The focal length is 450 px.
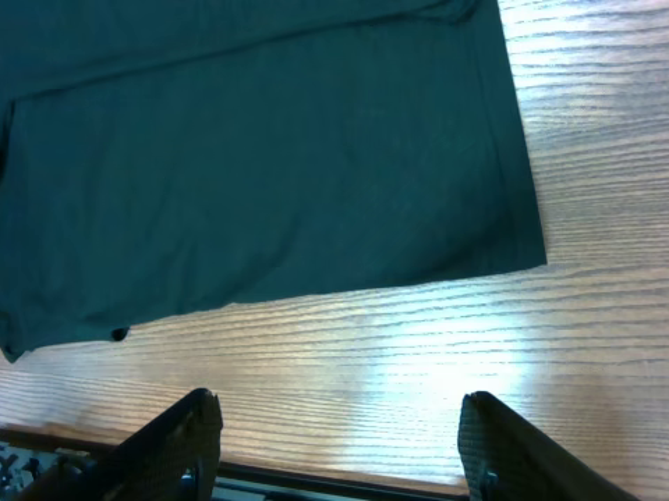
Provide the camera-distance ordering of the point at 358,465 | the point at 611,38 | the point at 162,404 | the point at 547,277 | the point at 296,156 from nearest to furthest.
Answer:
the point at 611,38, the point at 547,277, the point at 296,156, the point at 358,465, the point at 162,404

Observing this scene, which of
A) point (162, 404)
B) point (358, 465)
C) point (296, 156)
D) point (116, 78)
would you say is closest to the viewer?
point (296, 156)

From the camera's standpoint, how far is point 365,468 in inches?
15.93

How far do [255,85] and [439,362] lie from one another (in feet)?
0.832

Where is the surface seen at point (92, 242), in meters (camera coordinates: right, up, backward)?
(-0.227, 0.007, -0.426)

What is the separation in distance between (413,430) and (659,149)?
0.893 ft

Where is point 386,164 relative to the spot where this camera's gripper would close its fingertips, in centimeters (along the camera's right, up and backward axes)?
(3.7, 9.5, -22.6)

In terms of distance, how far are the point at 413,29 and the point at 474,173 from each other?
10.2 centimetres

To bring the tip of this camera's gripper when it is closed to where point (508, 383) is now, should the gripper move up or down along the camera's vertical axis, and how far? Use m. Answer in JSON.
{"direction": "down", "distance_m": 0.066}

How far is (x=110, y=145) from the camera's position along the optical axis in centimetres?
39.0

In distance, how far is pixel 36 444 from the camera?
51.8 cm

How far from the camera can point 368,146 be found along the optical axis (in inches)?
12.66

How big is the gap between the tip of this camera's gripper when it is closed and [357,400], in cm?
30.7

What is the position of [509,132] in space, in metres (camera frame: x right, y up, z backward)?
(0.114, 0.076, -0.291)

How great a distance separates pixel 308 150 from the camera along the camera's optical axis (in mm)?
336

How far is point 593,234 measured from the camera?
0.961 ft

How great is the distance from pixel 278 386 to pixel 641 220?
0.311 metres

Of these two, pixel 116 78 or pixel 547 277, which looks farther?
pixel 116 78

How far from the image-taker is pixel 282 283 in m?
0.375

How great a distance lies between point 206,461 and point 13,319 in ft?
1.676

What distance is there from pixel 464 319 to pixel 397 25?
0.692 feet

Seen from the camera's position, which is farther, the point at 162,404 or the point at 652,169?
the point at 162,404

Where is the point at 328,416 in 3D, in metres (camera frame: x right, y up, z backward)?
(-0.005, -0.148, -0.401)

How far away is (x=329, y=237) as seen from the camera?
0.349 metres

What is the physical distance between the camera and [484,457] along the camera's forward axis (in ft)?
0.264

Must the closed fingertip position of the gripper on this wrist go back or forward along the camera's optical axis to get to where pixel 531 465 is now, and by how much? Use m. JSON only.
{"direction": "back", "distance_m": 0.033}
